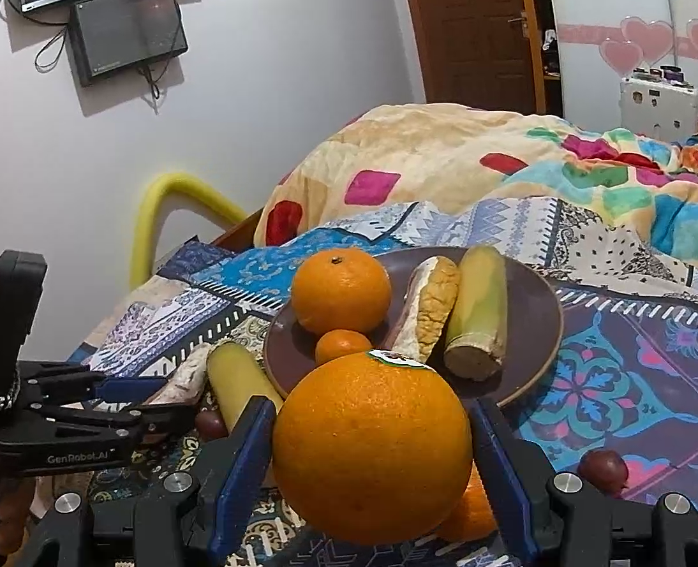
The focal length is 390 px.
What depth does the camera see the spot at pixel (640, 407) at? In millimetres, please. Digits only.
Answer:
164
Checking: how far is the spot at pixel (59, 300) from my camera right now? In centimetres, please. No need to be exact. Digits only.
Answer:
99
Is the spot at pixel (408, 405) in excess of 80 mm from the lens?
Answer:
yes
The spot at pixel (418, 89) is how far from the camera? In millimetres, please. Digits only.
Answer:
2620
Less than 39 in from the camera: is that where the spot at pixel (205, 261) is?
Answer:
yes
